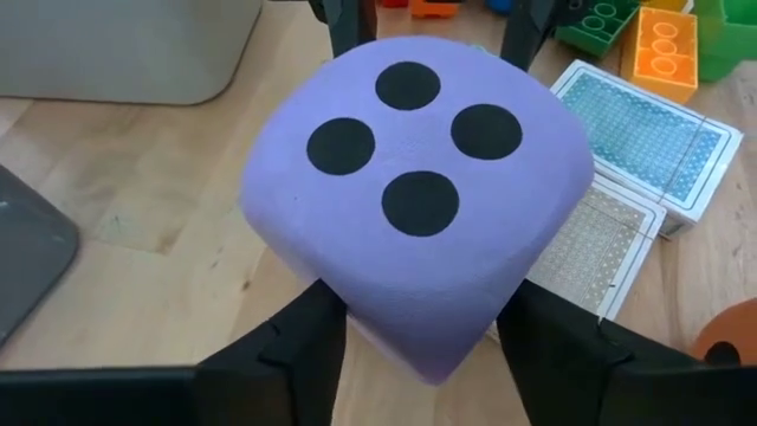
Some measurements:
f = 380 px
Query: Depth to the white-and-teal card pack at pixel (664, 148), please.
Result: Around 18.5 cm.
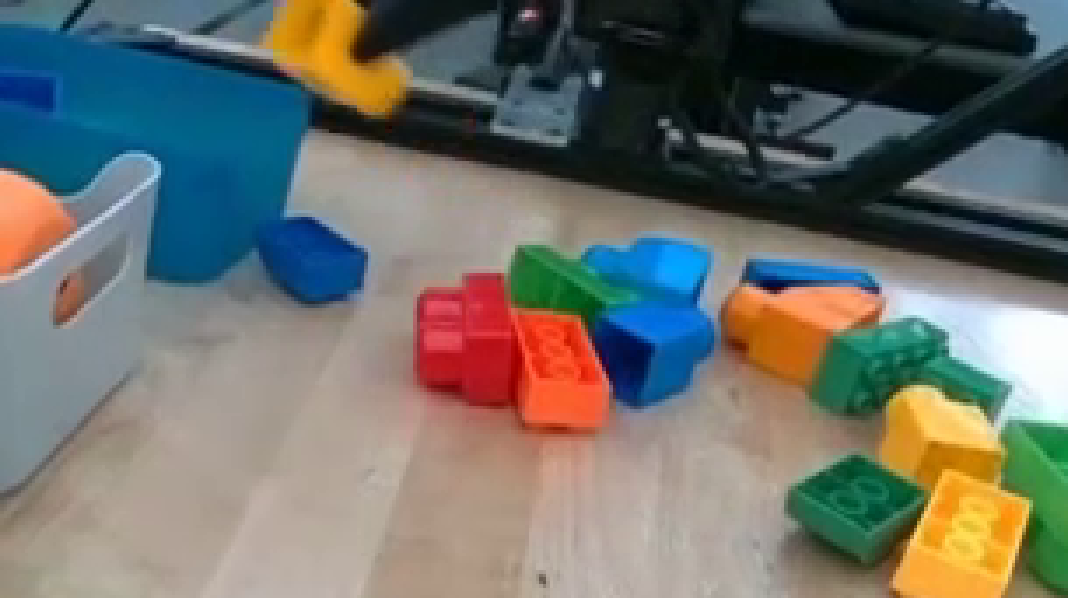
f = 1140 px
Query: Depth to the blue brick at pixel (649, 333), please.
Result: Around 46.9 cm.
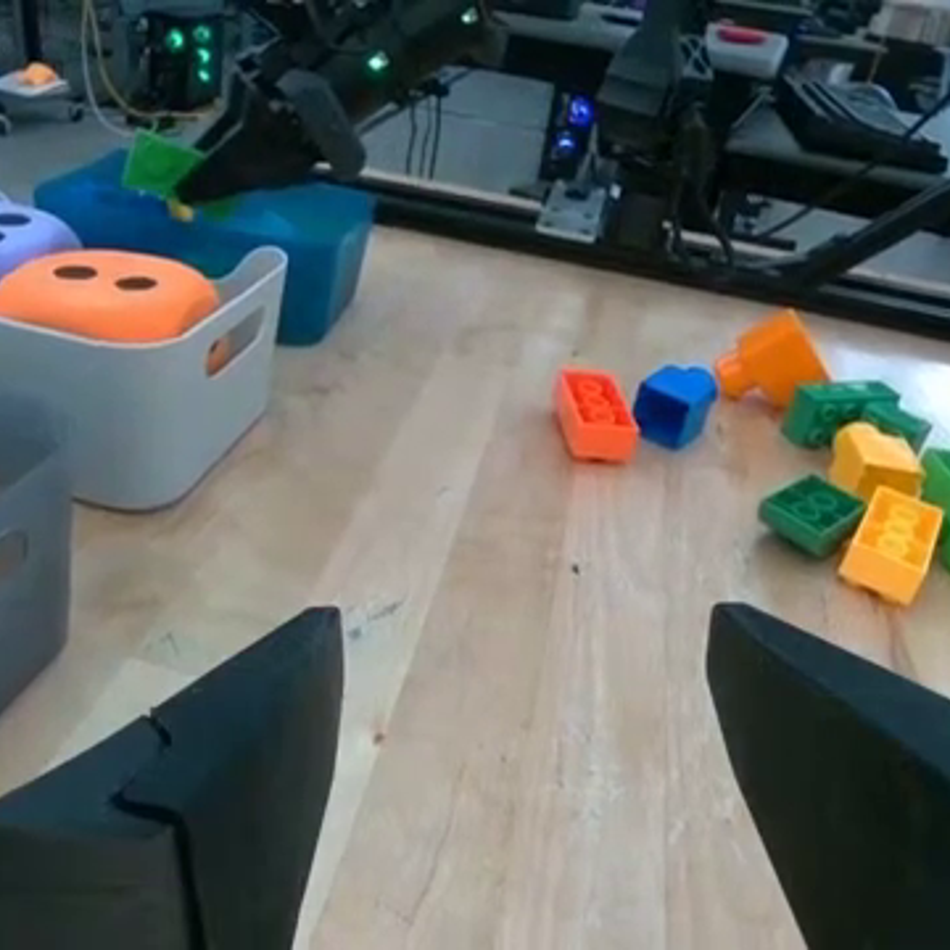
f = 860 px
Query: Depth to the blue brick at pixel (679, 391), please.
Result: Around 47.5 cm.
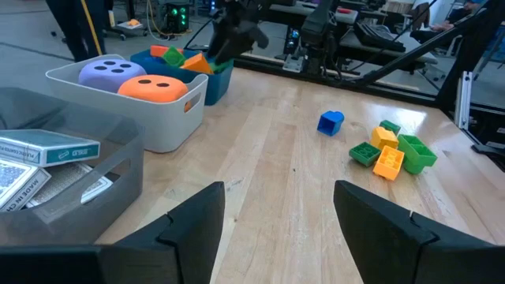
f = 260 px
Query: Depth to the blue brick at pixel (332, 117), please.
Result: Around 47.1 cm.
